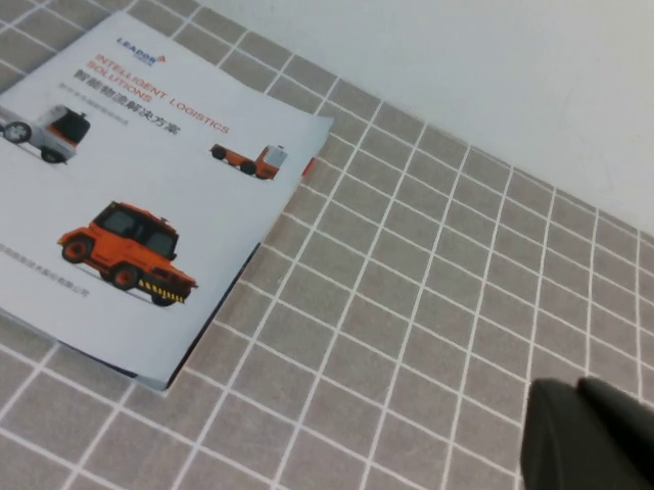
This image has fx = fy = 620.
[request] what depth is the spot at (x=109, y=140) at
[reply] The depth is 45.6 cm.
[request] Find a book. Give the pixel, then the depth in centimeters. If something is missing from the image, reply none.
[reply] (x=134, y=193), 43.5 cm
